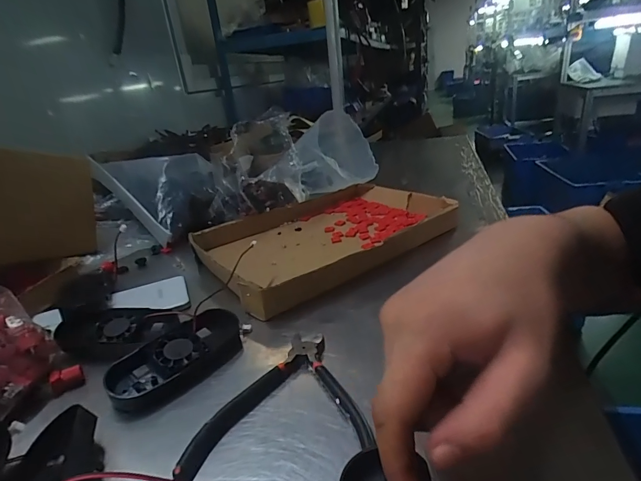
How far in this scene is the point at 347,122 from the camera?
2.531ft

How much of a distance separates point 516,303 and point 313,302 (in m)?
0.250

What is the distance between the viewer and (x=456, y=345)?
0.165 metres

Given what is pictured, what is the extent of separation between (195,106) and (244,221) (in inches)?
33.81

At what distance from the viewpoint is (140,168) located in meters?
0.656

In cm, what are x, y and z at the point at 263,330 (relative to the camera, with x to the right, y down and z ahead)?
(-5.5, 8.7, 36.6)

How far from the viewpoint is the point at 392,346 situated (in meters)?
0.180

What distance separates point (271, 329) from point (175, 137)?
801mm

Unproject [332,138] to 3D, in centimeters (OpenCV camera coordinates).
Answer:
(2.4, -21.3, 79.1)

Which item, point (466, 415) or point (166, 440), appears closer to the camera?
point (466, 415)

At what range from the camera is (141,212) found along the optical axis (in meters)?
0.599

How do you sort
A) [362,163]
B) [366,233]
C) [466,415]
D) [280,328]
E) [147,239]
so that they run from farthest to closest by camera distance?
1. [362,163]
2. [147,239]
3. [366,233]
4. [280,328]
5. [466,415]

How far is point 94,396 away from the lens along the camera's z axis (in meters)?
0.310

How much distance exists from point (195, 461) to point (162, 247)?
40.2 centimetres

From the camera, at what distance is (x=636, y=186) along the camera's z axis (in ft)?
7.170

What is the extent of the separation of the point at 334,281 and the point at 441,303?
249 mm

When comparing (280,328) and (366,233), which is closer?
(280,328)

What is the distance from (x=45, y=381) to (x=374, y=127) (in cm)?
218.6

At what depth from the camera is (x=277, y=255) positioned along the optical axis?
19.95 inches

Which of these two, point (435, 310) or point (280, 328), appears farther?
point (280, 328)

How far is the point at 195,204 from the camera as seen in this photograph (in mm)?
629

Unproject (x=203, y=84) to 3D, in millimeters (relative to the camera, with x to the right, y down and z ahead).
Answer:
(-392, -524, 1280)

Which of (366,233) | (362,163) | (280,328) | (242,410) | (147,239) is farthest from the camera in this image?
(362,163)
